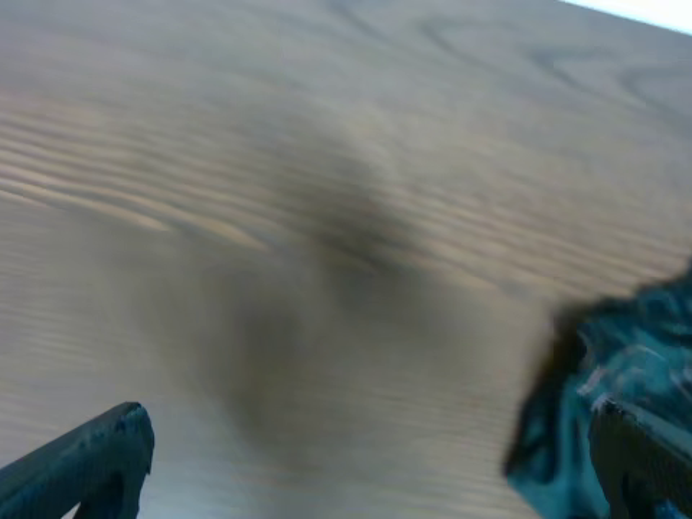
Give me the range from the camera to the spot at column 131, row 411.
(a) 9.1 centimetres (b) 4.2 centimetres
a
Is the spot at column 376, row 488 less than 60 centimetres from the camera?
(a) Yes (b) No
a
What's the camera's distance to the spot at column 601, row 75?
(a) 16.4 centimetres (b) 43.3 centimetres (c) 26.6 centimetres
b
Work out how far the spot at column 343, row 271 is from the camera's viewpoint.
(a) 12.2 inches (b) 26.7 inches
a
